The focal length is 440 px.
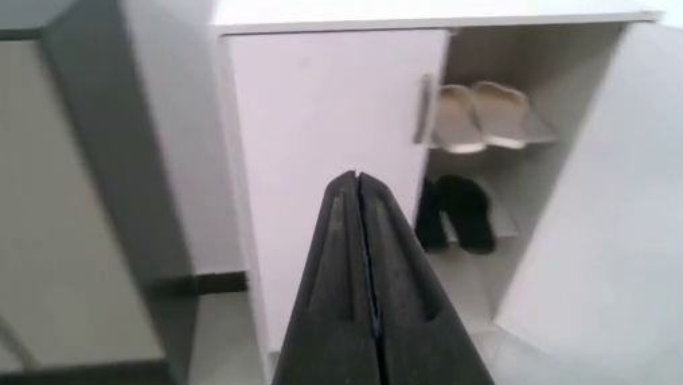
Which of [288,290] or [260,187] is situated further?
[288,290]

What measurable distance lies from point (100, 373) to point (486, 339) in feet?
2.78

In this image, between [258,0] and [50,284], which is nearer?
[258,0]

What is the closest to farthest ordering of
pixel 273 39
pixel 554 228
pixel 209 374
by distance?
pixel 273 39 → pixel 554 228 → pixel 209 374

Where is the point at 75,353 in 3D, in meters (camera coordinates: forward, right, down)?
(0.787, -0.493, 0.297)

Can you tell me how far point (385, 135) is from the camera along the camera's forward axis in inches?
22.84

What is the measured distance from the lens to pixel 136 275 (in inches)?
26.67

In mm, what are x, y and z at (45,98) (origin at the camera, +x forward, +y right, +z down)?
(478, -329, -104)

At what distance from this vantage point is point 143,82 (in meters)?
0.77

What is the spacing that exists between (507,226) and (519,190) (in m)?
0.08

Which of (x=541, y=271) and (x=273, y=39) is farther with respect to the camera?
(x=541, y=271)

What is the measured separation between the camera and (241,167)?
1.876 ft

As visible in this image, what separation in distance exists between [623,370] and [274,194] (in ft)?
2.29

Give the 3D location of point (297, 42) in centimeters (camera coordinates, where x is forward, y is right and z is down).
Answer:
(48.7, -4.9, -16.3)

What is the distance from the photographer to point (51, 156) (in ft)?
1.72

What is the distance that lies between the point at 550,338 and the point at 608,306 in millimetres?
154

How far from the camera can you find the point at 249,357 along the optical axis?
3.317 feet

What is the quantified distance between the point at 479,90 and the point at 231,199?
545 mm

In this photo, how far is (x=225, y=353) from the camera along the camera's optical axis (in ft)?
3.32

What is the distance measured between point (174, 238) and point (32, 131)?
0.44 metres

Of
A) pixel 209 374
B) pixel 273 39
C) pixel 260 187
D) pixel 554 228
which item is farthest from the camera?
pixel 209 374

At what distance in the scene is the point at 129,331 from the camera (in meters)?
0.76

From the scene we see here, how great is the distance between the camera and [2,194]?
0.55 m
